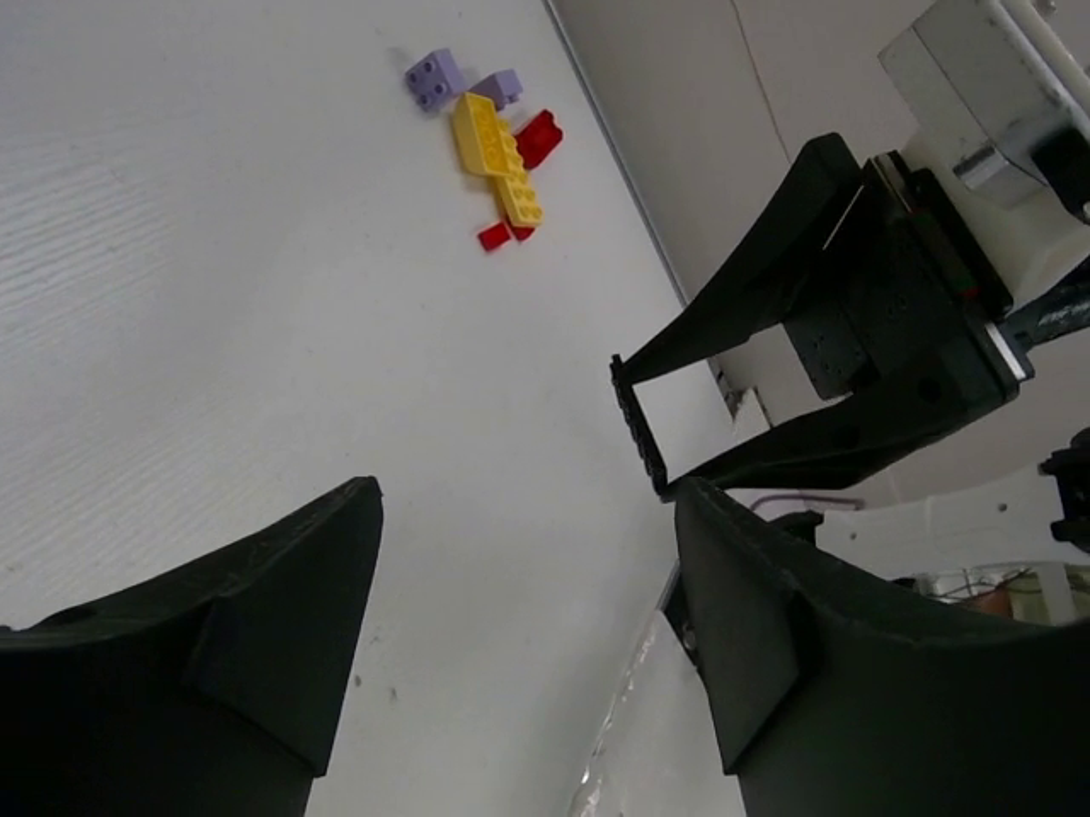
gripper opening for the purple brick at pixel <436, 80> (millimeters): 38
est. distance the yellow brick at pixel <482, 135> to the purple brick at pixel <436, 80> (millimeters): 51
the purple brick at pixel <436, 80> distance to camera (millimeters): 478
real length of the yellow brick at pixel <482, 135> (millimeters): 67
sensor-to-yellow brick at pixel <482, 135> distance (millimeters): 510
